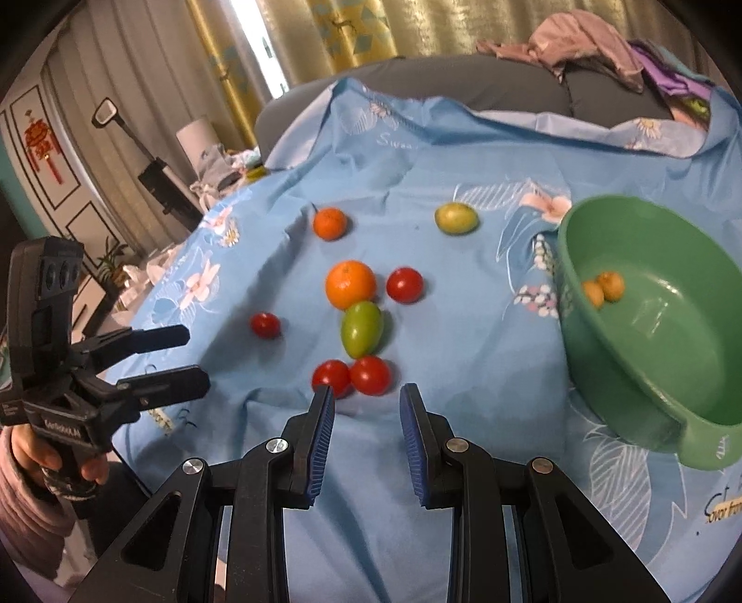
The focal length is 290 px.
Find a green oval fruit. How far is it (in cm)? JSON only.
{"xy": [361, 329], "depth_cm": 21.1}
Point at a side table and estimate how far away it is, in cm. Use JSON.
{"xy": [209, 163], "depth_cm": 64.6}
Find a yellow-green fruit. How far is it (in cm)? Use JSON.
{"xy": [456, 218], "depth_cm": 27.4}
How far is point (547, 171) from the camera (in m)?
0.323
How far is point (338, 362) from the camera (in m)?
0.204
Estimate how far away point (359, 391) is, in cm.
19.4
